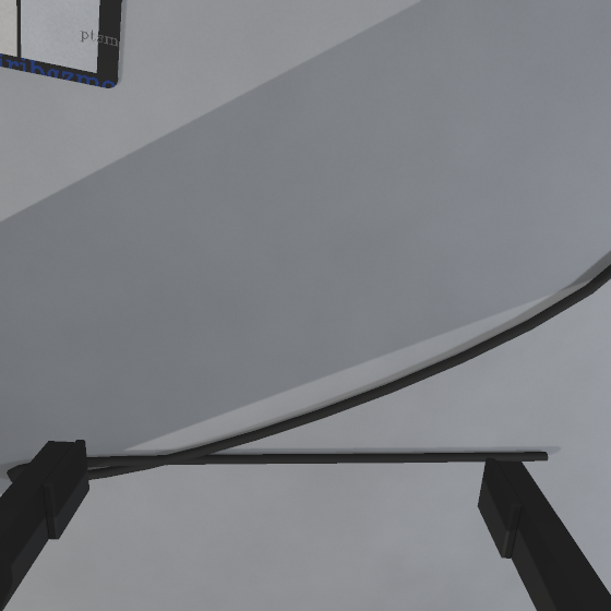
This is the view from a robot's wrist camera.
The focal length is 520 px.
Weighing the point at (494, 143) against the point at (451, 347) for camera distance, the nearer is the point at (494, 143).
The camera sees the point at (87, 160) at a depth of 6.8 in.
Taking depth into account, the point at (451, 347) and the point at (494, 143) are 3.1 in apart.
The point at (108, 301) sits 7.6 in from the camera.
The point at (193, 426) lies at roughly 8.6 in from the camera.
